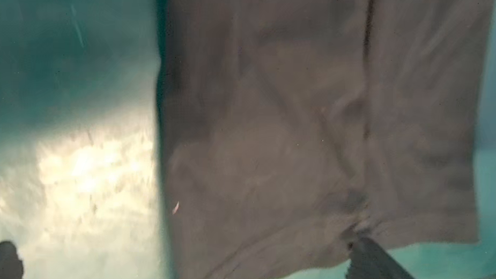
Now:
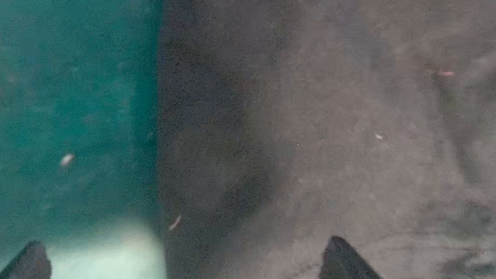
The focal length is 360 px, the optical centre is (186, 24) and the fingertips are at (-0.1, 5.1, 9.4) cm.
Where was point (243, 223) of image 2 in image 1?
[215, 210]
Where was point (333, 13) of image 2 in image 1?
[253, 81]
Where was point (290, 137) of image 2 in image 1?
[238, 154]
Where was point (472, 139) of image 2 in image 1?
[343, 149]
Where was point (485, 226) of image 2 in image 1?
[360, 203]
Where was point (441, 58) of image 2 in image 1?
[317, 102]
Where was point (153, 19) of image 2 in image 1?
[158, 92]
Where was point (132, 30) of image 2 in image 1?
[147, 98]
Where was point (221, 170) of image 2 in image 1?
[200, 176]
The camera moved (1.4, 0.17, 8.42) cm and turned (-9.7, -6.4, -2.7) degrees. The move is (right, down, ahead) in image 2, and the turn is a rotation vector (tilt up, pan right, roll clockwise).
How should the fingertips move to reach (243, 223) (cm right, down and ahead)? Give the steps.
In image 1: (215, 210)
Lens distortion: small, but non-square pixels can throw off triangulation
Depth: about 11.3 cm
Right of the camera: about 1.8 cm
Down from the camera: about 5.8 cm
From the fingertips = (right, down, depth) - fingertips = (1.8, 5.8, 11.3) - (-0.1, 5.1, 9.4) = (1.9, 0.7, 1.9) cm
Would the fingertips close on that exact spot? maybe
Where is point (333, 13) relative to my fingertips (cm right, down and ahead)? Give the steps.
In image 1: (253, 81)
Lens distortion: small
Corrected for the turn = (253, 81) rotated by (9.7, 6.4, 2.7) degrees = (293, 24)
Disparity in x = 293 - 333 = -40 px
Pixels from centre = 293 - 186 = 107 px
Depth = (focal length * move right - pixels from centre * move ahead) / disparity = (360 * 1.4 - 107 * 8.42) / (-40) = (504 - 900.94) / (-40) = -396.94 / (-40) = 9.9 cm
Right of the camera = (x - centre x) * depth / focal length = (333 - 186) * 9.9 / 360 = 4.0 cm
Down from the camera = (y - centre y) * depth / focal length = (13 - 24) * 9.9 / 360 = -0.3 cm
From the fingertips = (right, down, depth) - fingertips = (4.0, -0.3, 9.9) - (-0.1, 5.1, 9.4) = (4.1, -5.4, 0.5) cm
Would the fingertips close on that exact spot? no
